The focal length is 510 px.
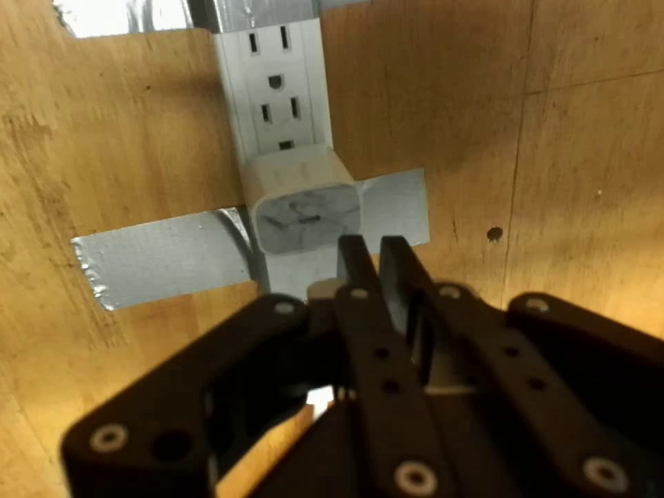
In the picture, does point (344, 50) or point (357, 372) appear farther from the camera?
point (344, 50)

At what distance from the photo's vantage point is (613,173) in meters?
0.309

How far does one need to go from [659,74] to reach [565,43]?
62 mm

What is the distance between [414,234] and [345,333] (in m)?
0.201

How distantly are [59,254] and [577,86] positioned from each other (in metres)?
0.284

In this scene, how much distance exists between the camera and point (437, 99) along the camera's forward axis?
0.263 m

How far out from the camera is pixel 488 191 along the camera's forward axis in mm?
296

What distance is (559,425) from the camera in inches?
3.08

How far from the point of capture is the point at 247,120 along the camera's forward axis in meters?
0.216

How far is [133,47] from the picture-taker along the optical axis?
218 millimetres

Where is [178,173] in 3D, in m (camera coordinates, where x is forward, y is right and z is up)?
(0.249, -0.077, 0.038)

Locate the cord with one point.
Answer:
(280, 78)

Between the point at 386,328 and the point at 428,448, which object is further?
the point at 386,328

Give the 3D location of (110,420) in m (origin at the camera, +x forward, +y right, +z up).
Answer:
(0.081, -0.037, -0.028)

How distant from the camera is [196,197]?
10.11 inches

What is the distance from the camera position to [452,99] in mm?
264

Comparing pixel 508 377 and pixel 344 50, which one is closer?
pixel 508 377

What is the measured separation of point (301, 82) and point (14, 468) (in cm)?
30.3
